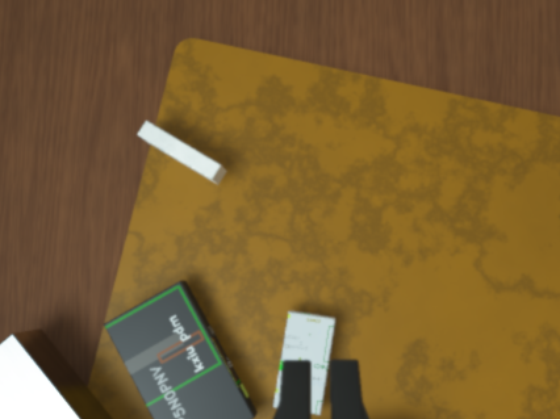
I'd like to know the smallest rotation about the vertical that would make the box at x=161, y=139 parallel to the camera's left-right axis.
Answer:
About 32 degrees.
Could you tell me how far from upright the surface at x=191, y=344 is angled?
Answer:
About 90 degrees.
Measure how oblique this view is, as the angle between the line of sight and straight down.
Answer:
About 9 degrees.
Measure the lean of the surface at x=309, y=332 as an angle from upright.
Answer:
About 90 degrees.
